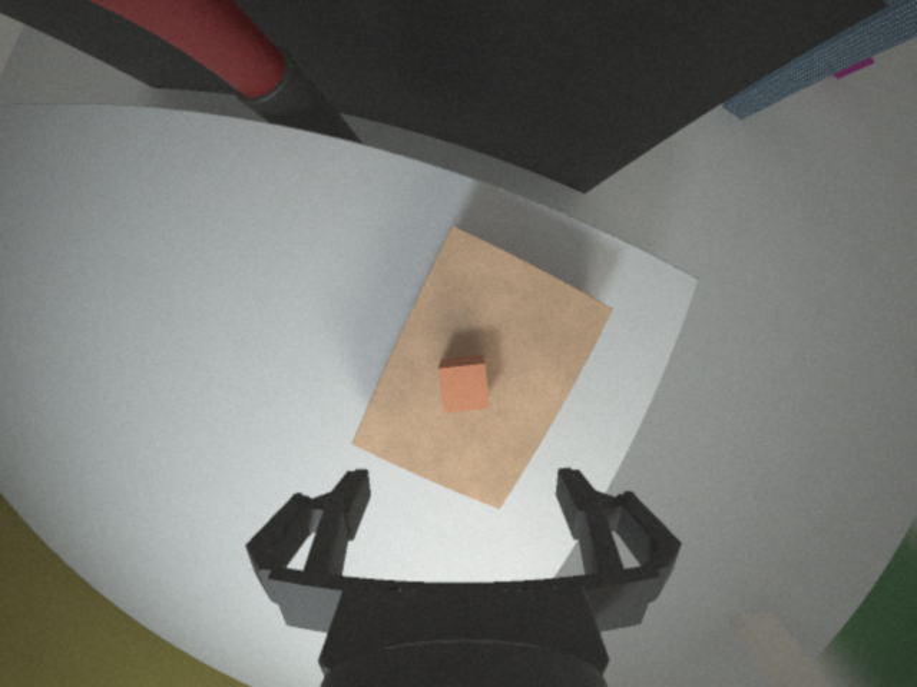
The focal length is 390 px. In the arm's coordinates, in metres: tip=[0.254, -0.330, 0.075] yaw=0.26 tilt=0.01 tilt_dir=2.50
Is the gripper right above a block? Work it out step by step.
Block: pixel (463, 384)
Where the gripper would land: (464, 385)
Gap right in the image ≈ -0.001 m
Gap up in the image ≈ 0.000 m
Image right, in the arm's axes = (cos(yaw), sin(yaw)) = (cos(0.26), sin(0.26)) = (0.966, 0.257)
Image up, in the arm's axes = (-sin(yaw), cos(yaw)) = (-0.257, 0.966)
Move = gap right * image right + gap up * image up = -0.001 * (0.966, 0.257) + 0.000 * (-0.257, 0.966) = (-0.001, 0.000) m
Target = tip + move = (0.254, -0.330) + (-0.001, 0.000) = (0.253, -0.330) m
Distance to move = sqrt((-0.001)^2 + 0.000^2) = 0.001 m
Lined up (within 0.02 m)? 0.001 < 0.02, so yes
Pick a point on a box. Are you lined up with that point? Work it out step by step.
Box: pixel (522, 361)
Where the gripper would land: (464, 385)
Gap right in the image ≈ 0.053 m
Gap up in the image ≈ 0.011 m
Image right, in the arm's axes = (cos(yaw), sin(yaw)) = (cos(0.26), sin(0.26)) = (0.966, 0.257)
Image up, in the arm's axes = (-sin(yaw), cos(yaw)) = (-0.257, 0.966)
Move = gap right * image right + gap up * image up = 0.053 * (0.966, 0.257) + 0.011 * (-0.257, 0.966) = (0.048, 0.024) m
Target = tip + move = (0.254, -0.330) + (0.048, 0.024) = (0.302, -0.306) m
Distance to move = sqrt(0.048^2 + 0.024^2) = 0.054 m
Lined up (within 0.02 m)? 0.054 >= 0.02, so no
